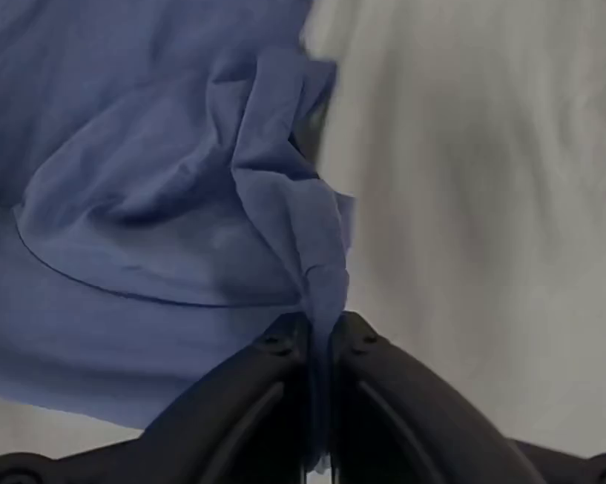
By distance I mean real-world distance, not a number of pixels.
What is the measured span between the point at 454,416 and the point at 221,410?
0.04 metres

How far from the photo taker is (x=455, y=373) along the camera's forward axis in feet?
0.66

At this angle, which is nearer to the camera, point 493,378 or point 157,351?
point 493,378

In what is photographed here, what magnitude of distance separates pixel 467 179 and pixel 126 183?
0.616ft

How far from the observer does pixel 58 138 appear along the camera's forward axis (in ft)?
0.81

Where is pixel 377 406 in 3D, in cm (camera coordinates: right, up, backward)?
(1.4, -3.3, -7.9)

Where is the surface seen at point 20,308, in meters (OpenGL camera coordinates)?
(-0.177, -0.051, -0.231)

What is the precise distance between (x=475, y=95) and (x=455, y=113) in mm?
17

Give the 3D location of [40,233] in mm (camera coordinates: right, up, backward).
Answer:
(-161, -3, -229)

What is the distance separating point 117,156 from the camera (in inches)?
8.81

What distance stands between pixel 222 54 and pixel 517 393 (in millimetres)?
254

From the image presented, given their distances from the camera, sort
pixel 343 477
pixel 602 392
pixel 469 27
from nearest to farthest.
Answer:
pixel 343 477
pixel 602 392
pixel 469 27

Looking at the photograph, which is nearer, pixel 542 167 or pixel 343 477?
pixel 343 477

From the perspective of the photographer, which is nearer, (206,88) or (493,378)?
(493,378)

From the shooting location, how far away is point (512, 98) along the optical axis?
0.698ft

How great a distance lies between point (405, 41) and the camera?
0.23 metres

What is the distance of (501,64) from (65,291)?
296 millimetres

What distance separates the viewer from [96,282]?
0.747ft

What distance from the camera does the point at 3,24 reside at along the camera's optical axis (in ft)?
0.82

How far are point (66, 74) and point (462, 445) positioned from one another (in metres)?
0.30

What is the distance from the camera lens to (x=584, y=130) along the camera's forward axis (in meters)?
0.20

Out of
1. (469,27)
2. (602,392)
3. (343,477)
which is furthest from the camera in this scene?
(469,27)

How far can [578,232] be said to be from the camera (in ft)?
0.66
